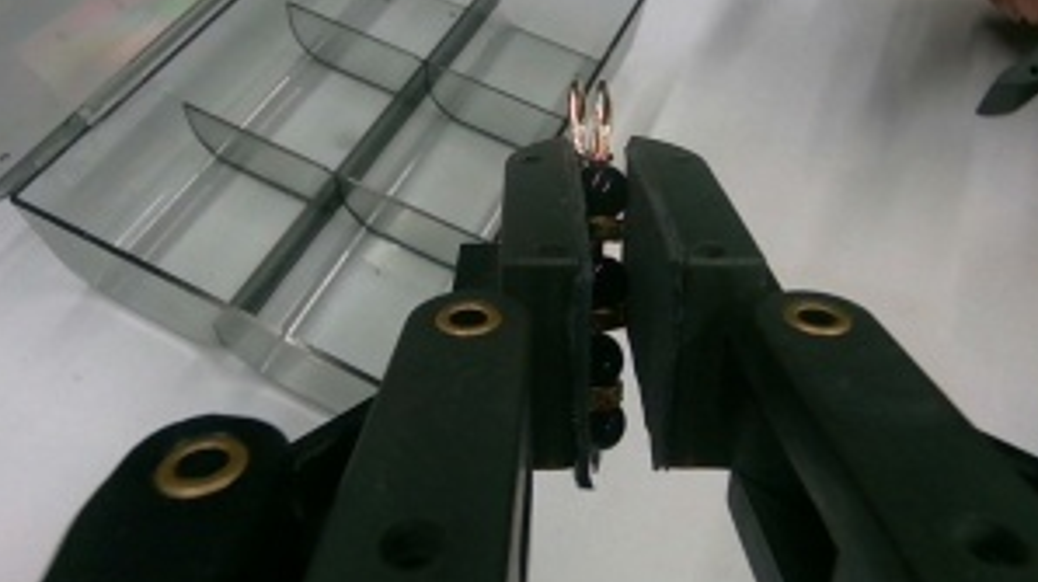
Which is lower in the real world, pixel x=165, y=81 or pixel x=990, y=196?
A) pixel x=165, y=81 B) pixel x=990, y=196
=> B
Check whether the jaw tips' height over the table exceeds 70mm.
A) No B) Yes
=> B
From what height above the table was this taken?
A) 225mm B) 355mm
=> A
